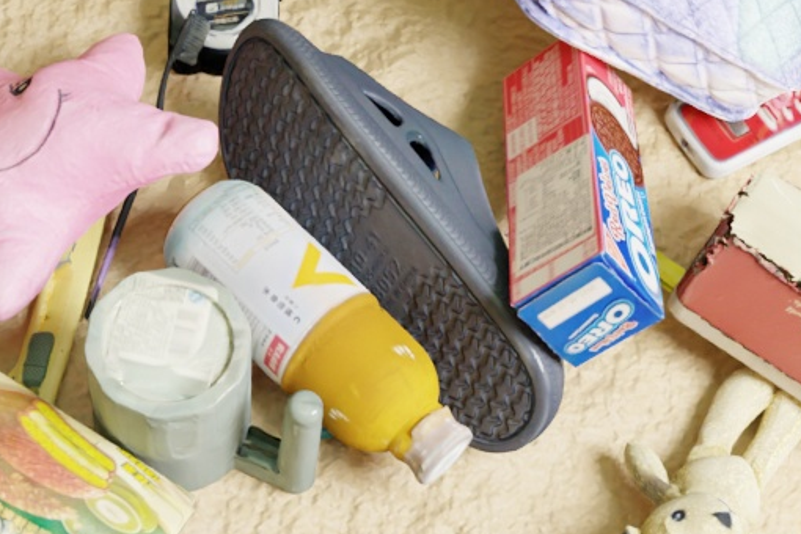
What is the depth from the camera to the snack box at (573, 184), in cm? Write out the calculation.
Opposite edges: (548, 45), (596, 356)
Physical span across the view ≈ 16.6 cm
Span in the image = sqrt((596 - 548)^2 + (356 - 45)^2) = 315 px
Focal length ≈ 1440 px
Distance = focal length * physical span / span in the image = 1440 * 16.6 / 315 = 75.9 cm
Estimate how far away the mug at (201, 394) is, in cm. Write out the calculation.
Opposite edges: (90, 398), (320, 398)
Physical span across the view ≈ 11.4 cm
Span in the image = 320 - 90 = 230 px
Distance = focal length * physical span / span in the image = 1440 * 11.4 / 230 = 71.4 cm
